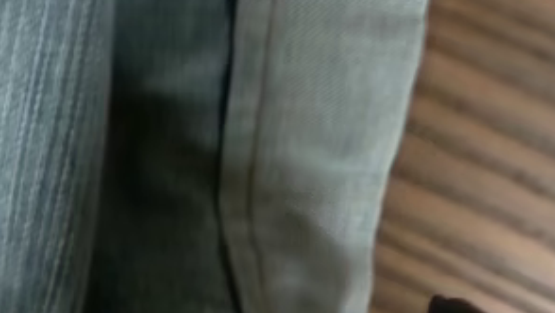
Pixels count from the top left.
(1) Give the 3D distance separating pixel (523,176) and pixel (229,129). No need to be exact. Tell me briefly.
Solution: Straight-line distance, pixel (523,176) to pixel (229,129): 6 centimetres.
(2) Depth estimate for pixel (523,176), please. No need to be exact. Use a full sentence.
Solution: The photo places pixel (523,176) at a depth of 12 centimetres.
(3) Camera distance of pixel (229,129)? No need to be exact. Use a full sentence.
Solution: Seen from the camera, pixel (229,129) lies at a depth of 12 centimetres.
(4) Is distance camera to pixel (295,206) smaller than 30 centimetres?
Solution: yes
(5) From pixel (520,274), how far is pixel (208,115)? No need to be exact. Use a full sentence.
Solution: The direct distance between pixel (520,274) and pixel (208,115) works out to 7 centimetres.
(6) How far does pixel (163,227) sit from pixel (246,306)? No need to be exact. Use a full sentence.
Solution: The actual distance between pixel (246,306) and pixel (163,227) is close to 2 centimetres.
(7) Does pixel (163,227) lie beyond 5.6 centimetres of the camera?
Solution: yes
